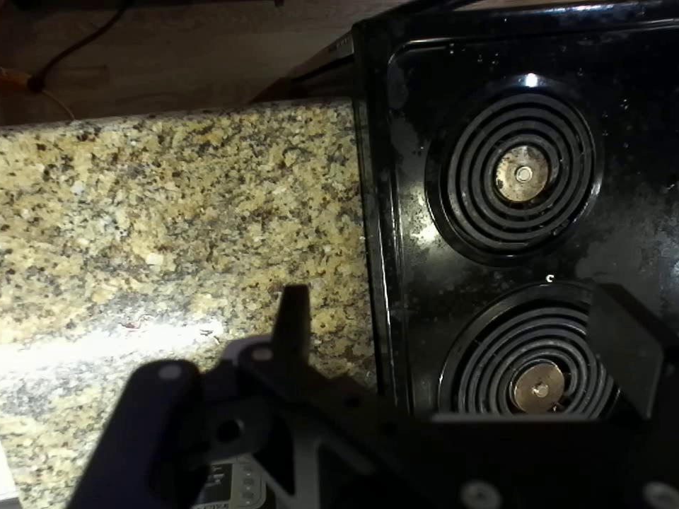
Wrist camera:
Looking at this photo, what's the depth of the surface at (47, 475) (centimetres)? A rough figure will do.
57 centimetres
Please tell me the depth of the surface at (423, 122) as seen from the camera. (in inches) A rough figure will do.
18 inches
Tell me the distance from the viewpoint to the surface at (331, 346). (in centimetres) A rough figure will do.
58 centimetres
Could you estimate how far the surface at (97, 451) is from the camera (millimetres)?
87 millimetres
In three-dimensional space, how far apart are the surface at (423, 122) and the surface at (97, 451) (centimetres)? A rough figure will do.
41 centimetres
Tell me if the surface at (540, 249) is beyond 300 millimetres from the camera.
yes
